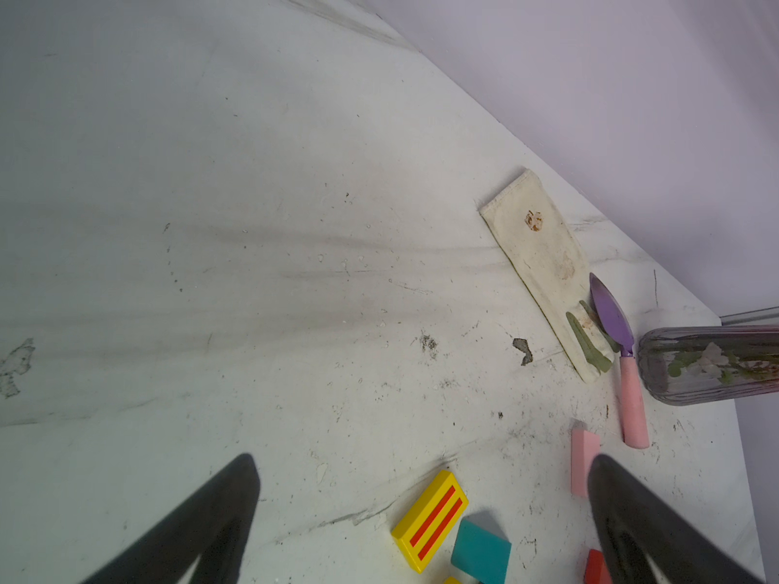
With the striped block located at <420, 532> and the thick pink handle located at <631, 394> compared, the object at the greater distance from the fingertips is the thick pink handle.
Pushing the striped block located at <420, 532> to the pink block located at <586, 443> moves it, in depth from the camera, farther
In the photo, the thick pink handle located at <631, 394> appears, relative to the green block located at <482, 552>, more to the right.
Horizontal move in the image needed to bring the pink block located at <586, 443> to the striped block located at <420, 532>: left.
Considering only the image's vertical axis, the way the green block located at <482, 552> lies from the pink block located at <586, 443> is down.
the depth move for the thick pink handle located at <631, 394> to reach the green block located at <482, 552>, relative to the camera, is closer
